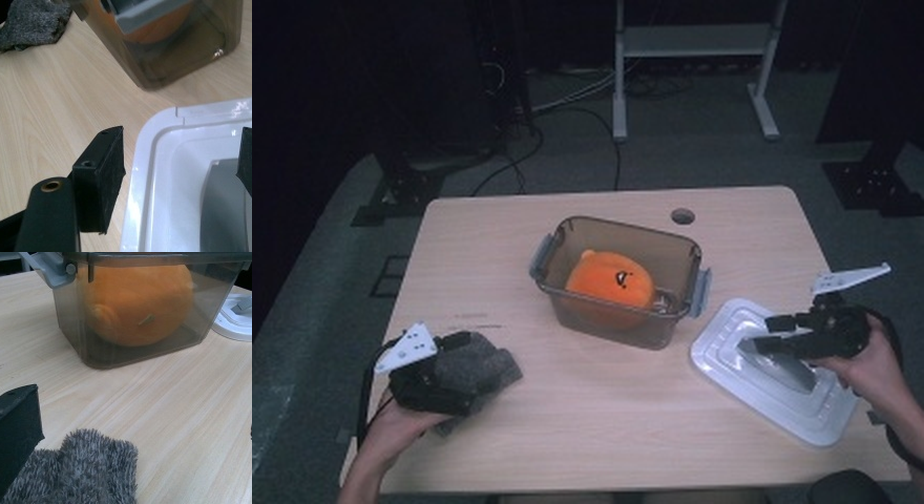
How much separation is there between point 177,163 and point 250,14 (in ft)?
0.655

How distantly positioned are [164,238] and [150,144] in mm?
76

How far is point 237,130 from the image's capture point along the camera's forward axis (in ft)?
0.602

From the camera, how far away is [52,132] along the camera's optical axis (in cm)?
28.8

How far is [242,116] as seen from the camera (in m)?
0.187

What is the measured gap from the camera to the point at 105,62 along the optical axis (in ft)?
1.045

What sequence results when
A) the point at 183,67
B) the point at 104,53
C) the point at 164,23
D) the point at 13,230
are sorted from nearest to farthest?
1. the point at 13,230
2. the point at 164,23
3. the point at 183,67
4. the point at 104,53

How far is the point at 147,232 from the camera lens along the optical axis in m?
0.170

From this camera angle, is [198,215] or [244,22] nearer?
[198,215]

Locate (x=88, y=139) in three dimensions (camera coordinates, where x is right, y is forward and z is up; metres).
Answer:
(-0.039, 0.256, -0.014)

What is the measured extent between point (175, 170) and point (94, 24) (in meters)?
0.134

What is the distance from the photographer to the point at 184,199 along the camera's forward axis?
0.173 metres

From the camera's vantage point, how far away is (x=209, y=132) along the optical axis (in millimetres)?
194

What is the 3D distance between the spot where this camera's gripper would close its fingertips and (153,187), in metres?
0.091

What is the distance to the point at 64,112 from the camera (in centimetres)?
29.9

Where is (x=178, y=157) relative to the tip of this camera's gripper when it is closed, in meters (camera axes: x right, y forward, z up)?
(0.021, 0.085, -0.021)

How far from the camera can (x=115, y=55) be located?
21.6 centimetres

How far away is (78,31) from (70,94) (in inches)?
5.69

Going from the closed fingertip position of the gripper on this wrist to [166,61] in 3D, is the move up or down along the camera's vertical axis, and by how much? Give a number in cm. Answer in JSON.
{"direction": "up", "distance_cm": 6.9}

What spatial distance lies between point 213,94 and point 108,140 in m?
0.158

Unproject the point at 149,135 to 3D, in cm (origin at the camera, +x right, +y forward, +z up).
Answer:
(2.2, 20.7, -0.8)

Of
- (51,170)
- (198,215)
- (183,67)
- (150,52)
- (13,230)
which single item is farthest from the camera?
(51,170)

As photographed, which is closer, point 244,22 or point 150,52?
point 150,52

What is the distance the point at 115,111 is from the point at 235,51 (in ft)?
0.478

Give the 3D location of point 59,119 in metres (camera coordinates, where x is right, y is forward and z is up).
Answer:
(-0.081, 0.296, 0.008)

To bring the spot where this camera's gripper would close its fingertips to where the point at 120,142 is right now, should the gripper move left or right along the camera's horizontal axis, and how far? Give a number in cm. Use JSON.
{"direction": "left", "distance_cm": 2.7}
